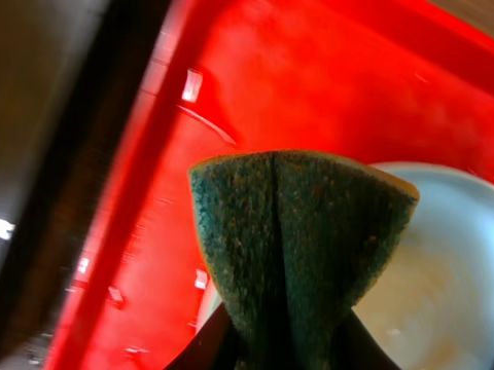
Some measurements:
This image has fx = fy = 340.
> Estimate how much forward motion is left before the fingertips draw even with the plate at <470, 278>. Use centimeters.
Roughly 7.0 cm.
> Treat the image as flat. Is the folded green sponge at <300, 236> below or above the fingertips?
The folded green sponge at <300, 236> appears above the fingertips in the image.
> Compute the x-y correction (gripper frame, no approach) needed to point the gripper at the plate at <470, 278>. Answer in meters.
Go 0.101 m right and 0.053 m down.
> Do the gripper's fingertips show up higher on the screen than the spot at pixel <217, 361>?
Yes.
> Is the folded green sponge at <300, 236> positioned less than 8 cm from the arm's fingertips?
yes
